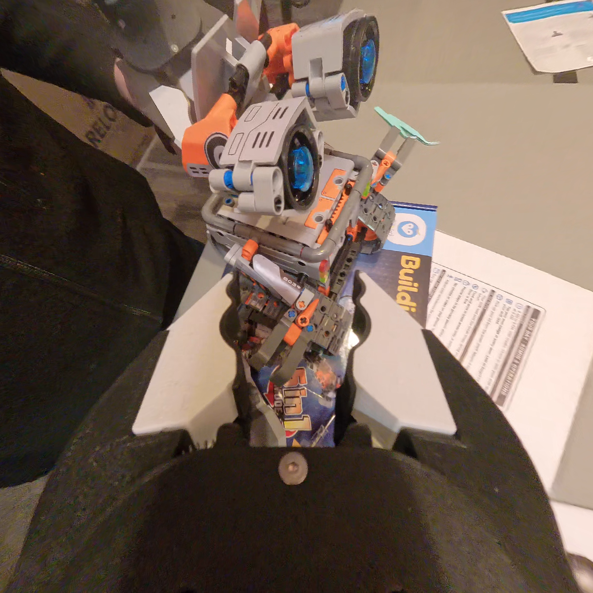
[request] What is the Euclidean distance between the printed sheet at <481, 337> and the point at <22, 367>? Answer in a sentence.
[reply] The Euclidean distance from the printed sheet at <481, 337> to the point at <22, 367> measures 44 cm.
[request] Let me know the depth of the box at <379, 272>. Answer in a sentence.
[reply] From the lens, the box at <379, 272> is about 26 cm away.
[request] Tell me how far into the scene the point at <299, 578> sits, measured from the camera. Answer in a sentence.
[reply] The depth of the point at <299, 578> is 4 cm.
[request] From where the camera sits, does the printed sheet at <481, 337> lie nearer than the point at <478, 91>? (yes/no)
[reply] yes
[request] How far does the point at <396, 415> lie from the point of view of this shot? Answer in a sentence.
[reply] The z-distance from the camera to the point at <396, 415> is 6 cm.
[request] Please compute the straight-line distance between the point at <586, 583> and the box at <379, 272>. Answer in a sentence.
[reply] A straight line from the point at <586, 583> to the box at <379, 272> would be 30 cm long.
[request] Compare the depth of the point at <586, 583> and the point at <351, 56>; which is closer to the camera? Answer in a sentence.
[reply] Weighing the point at <586, 583> against the point at <351, 56> for camera distance, the nearer is the point at <351, 56>.
